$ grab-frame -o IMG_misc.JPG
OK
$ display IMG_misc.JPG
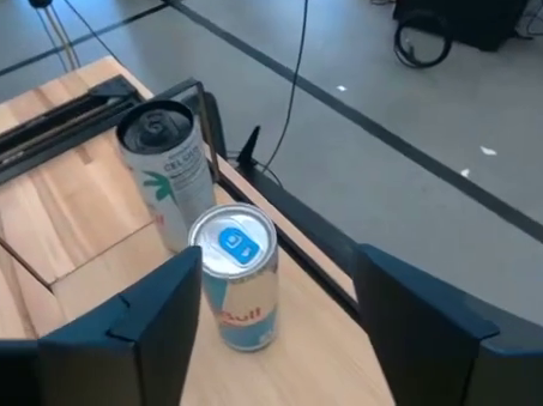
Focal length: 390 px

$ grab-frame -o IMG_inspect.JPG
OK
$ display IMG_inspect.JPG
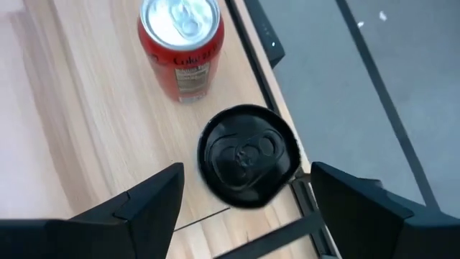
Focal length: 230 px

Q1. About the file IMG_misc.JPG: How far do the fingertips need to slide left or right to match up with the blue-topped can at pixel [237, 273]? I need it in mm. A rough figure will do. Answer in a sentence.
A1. The left-right offset of the blue-topped can at pixel [237, 273] with respect to the end effector is 15 millimetres left.

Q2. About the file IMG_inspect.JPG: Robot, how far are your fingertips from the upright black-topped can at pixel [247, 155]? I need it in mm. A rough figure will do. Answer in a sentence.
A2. The Euclidean distance from the gripper fingertips to the upright black-topped can at pixel [247, 155] is 14 millimetres.

